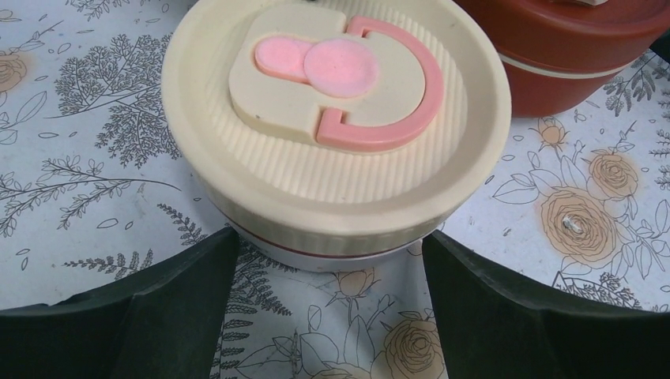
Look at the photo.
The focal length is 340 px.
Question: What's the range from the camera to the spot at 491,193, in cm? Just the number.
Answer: 17.2

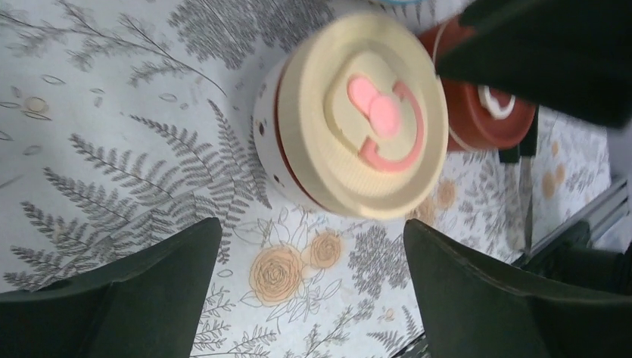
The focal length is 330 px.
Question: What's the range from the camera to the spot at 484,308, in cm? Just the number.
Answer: 7.9

